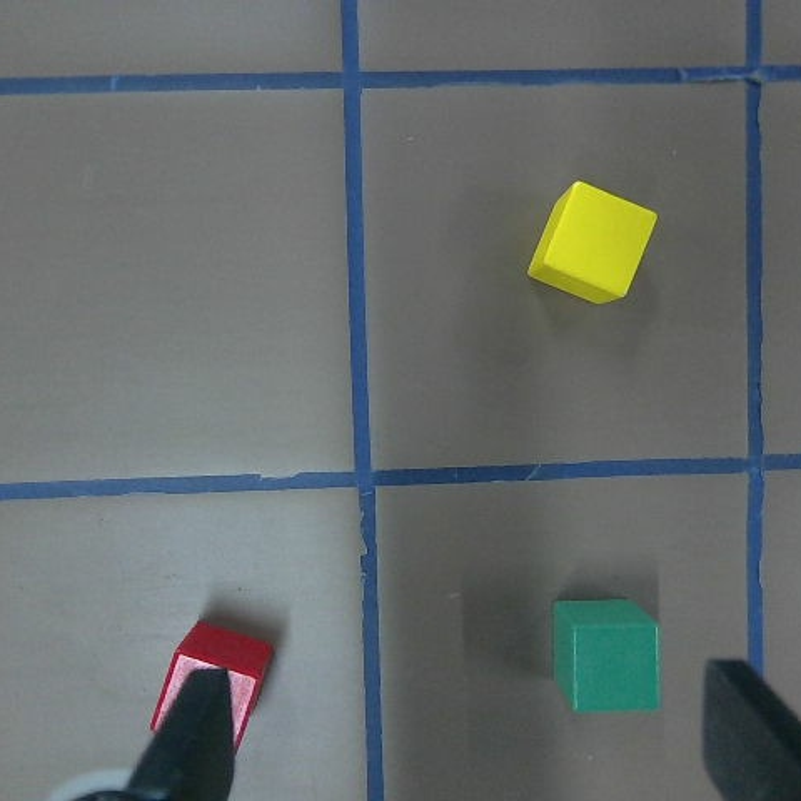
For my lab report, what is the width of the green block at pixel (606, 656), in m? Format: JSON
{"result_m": 0.063}
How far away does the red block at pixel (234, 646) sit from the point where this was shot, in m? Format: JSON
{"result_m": 0.459}
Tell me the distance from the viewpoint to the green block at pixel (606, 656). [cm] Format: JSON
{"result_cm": 43.1}
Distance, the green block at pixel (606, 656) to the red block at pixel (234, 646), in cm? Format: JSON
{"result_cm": 21.6}
